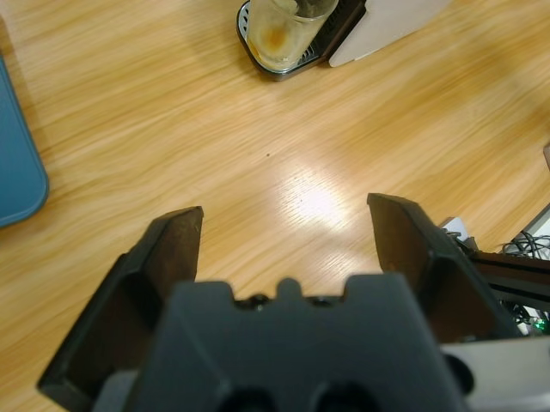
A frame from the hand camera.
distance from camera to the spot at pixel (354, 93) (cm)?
34.0

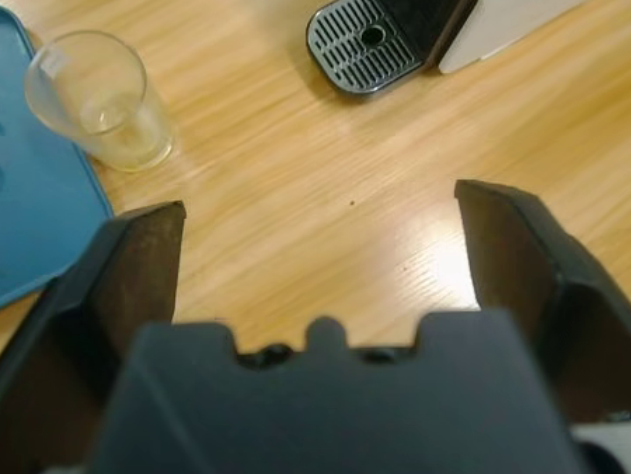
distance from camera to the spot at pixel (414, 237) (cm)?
34.2

